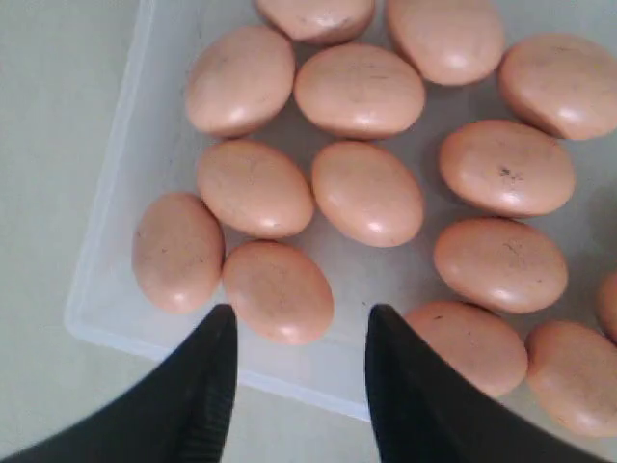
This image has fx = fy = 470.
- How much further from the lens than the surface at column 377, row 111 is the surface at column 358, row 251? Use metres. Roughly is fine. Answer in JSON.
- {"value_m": 0.05}
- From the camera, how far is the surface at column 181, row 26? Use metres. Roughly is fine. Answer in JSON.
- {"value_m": 0.24}
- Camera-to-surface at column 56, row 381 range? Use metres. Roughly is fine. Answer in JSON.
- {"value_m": 0.25}
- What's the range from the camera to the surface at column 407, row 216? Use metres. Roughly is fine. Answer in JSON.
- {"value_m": 0.20}
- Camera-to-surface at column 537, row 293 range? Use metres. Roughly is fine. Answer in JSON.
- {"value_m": 0.20}
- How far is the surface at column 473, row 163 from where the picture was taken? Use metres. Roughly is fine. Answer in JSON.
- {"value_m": 0.20}
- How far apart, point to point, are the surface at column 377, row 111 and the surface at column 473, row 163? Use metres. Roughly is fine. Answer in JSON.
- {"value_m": 0.05}
